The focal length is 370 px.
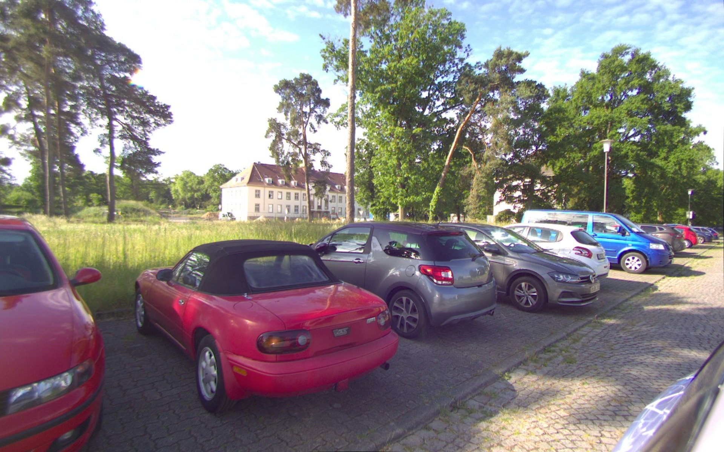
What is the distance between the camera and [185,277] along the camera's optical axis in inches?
151

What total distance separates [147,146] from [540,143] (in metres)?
48.5

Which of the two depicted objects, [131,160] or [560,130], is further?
[560,130]

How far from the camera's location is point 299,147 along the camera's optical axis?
2118 inches

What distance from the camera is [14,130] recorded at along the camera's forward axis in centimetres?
4005

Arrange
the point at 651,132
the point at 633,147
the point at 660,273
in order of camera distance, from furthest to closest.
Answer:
the point at 651,132 > the point at 633,147 > the point at 660,273

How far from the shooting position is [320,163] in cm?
5604

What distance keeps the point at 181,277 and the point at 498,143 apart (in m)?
43.1

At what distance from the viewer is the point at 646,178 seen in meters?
51.6

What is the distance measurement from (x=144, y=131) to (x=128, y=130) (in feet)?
4.84

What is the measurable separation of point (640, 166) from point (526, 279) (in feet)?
200

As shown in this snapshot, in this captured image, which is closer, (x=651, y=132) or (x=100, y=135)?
(x=100, y=135)

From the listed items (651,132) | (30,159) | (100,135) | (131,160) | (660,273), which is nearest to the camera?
(660,273)

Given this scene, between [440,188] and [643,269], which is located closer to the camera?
[643,269]

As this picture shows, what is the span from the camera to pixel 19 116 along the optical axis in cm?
3962

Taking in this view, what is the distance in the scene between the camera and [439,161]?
143 ft

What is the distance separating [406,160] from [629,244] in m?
32.1

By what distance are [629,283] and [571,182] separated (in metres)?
47.7

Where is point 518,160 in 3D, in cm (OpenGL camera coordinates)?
(2066, 757, -4793)

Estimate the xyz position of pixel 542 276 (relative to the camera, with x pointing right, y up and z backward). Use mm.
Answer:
(3146, -897, -6353)

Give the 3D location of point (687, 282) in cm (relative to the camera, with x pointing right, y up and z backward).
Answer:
(869, -154, -986)

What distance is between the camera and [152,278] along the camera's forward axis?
395 centimetres

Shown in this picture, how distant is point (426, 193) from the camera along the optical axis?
44456mm
